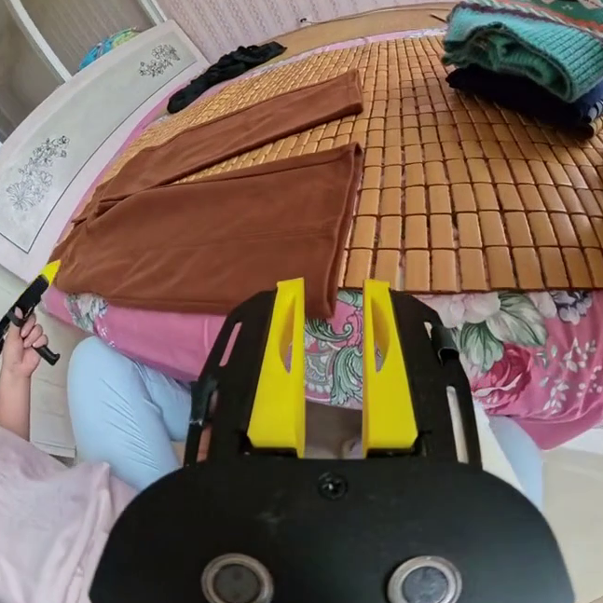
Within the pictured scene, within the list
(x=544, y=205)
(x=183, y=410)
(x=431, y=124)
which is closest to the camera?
(x=544, y=205)

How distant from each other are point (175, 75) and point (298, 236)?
6.124ft

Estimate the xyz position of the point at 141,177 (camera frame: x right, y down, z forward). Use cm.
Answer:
(-41.9, -30.4, 55.8)

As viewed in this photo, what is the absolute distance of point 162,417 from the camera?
0.457 metres

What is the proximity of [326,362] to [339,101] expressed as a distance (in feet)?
1.377

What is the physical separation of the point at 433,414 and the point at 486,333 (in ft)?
0.445

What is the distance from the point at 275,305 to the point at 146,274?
314 millimetres

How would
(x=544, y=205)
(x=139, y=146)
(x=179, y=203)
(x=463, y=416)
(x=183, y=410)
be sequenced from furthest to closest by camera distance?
1. (x=139, y=146)
2. (x=183, y=410)
3. (x=179, y=203)
4. (x=544, y=205)
5. (x=463, y=416)

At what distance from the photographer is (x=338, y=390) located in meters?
0.207

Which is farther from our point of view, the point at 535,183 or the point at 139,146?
the point at 139,146

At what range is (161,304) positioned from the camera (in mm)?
298

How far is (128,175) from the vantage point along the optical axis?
2.015 ft

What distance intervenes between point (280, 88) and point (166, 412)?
775 millimetres

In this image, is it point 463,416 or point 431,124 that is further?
point 431,124

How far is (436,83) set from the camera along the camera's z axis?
30.0 centimetres

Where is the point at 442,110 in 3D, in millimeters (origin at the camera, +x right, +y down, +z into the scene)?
(185, -255, 259)

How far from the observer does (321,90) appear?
0.408 m

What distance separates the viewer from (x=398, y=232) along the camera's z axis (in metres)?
0.213

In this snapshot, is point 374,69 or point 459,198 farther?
point 374,69

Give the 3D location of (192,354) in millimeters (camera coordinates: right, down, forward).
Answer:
(-125, 61, 286)

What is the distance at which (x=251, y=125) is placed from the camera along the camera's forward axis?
0.447m

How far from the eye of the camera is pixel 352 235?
23.1cm

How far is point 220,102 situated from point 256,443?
2.944 feet
